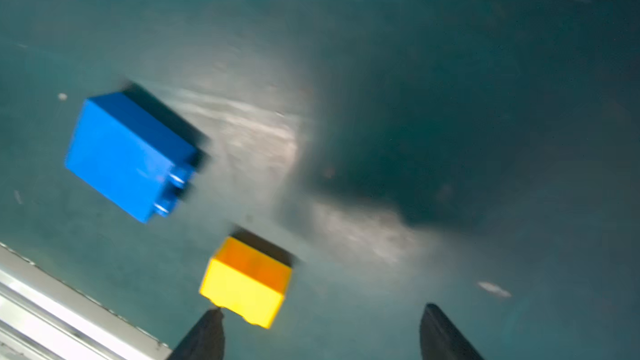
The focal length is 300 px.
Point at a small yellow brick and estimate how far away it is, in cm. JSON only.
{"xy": [245, 281], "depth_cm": 12.3}
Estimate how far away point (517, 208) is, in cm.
11.2
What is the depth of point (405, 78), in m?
0.105
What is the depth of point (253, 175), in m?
0.125
